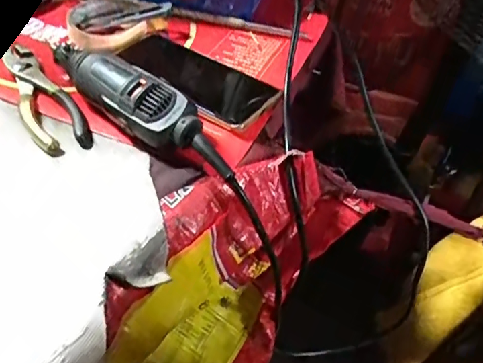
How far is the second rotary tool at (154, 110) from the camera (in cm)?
40.8
